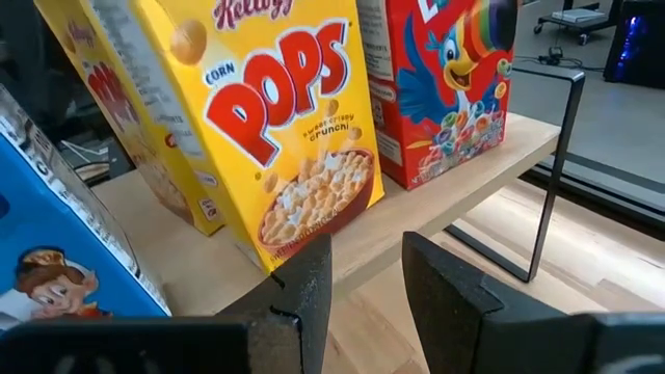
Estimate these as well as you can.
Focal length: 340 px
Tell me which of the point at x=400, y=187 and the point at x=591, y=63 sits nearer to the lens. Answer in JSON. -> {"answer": "point at x=400, y=187"}
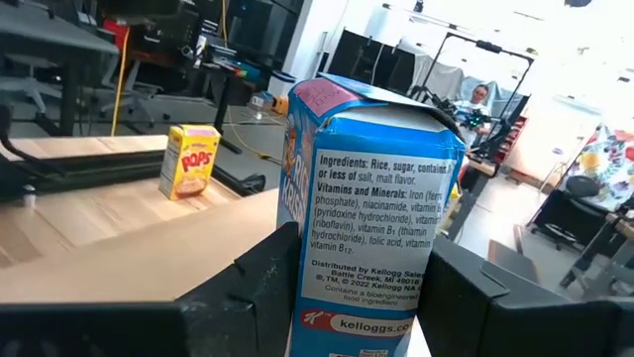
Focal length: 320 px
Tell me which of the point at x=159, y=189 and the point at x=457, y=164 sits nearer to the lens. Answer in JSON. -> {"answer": "point at x=457, y=164"}
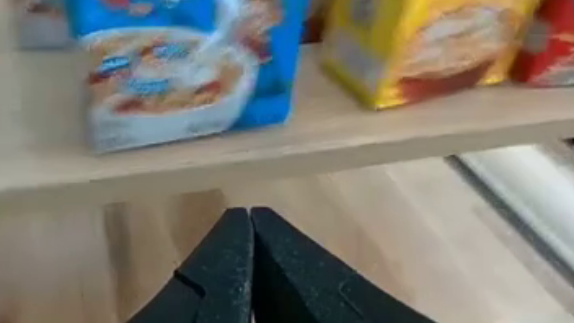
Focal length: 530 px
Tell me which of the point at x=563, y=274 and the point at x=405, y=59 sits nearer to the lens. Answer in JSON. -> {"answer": "point at x=405, y=59"}
